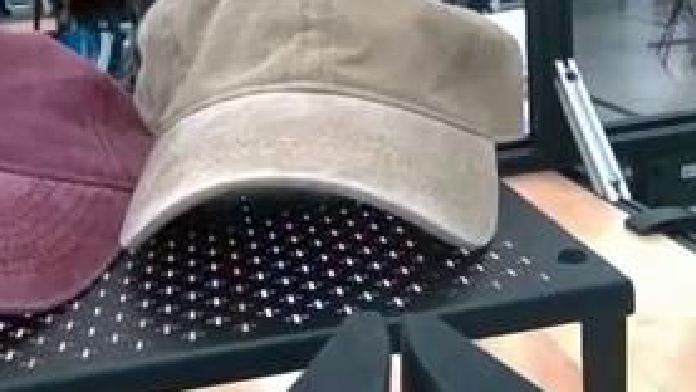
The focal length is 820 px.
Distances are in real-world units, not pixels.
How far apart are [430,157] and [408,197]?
26 millimetres

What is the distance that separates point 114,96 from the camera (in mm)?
356

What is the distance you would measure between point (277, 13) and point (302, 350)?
0.434ft

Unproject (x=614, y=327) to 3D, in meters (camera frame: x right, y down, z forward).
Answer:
(0.085, 0.042, 0.261)

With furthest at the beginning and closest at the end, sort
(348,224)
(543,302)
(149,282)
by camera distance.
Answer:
(348,224)
(149,282)
(543,302)

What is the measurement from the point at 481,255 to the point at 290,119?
81mm

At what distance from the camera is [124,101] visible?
359mm

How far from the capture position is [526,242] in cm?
29.3

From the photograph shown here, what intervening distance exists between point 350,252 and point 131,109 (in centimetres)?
13.0

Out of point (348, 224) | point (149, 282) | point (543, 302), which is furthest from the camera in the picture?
point (348, 224)

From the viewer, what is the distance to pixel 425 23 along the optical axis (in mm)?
319

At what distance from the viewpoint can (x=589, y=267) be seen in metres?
0.267

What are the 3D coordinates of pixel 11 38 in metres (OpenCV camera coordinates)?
(-0.139, -0.065, 0.332)

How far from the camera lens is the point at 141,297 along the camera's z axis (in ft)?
0.914

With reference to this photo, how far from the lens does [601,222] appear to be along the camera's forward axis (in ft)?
2.227

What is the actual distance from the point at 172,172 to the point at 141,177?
42 millimetres

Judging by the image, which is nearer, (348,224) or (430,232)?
(430,232)

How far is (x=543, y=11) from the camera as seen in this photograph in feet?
2.547

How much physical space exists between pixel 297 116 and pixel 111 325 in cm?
9.3

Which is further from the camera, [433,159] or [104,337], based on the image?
[433,159]

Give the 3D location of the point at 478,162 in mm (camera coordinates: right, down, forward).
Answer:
(49, -13, 313)

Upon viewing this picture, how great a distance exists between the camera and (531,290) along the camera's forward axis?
256 mm
